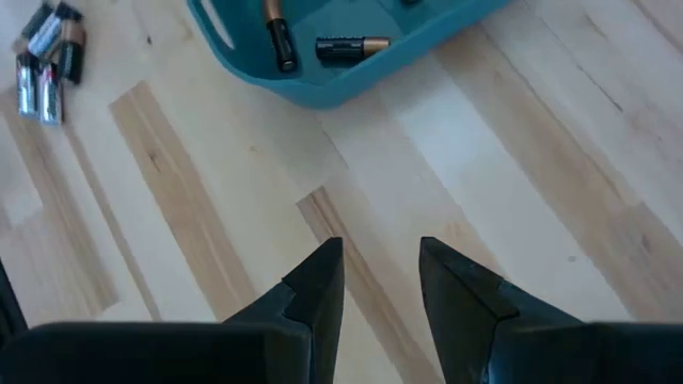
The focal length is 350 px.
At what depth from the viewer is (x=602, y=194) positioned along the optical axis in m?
0.201

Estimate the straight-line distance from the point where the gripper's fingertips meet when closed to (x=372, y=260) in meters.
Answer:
0.116

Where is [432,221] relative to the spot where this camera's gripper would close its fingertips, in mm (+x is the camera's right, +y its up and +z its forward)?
(43, 2, 109)

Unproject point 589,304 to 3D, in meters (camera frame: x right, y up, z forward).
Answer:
(0.139, -0.062, 0.197)

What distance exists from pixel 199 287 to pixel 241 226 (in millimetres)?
53

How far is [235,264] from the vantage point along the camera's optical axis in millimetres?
240

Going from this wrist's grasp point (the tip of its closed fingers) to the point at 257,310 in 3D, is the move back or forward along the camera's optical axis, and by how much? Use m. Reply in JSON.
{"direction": "back", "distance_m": 0.046}

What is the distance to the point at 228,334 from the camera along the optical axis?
0.115 ft

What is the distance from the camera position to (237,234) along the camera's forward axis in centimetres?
24.2

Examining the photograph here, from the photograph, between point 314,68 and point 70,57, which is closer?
point 314,68

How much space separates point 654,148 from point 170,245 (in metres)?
0.317

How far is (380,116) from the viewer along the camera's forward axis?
231 mm

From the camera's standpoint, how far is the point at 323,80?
238 millimetres

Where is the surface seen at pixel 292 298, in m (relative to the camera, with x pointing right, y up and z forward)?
(-0.010, -0.020, 0.067)

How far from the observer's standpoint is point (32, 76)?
27.9cm

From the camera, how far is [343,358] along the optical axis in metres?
0.220

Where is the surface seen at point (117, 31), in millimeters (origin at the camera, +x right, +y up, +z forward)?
(-187, 134, 281)

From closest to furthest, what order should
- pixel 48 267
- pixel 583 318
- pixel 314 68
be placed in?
pixel 583 318, pixel 314 68, pixel 48 267

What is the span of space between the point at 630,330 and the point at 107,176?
31.8 cm

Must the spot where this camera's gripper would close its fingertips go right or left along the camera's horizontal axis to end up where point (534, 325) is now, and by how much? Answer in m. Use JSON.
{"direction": "right", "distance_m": 0.020}

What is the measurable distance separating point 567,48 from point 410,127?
0.351 feet

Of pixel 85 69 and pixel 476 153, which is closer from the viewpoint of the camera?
pixel 476 153

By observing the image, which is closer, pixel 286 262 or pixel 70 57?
pixel 286 262

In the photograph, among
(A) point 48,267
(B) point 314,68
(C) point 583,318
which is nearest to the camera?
(C) point 583,318

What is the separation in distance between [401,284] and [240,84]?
18.1cm

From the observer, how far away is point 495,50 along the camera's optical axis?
0.222m

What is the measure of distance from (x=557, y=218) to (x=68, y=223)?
0.350 metres
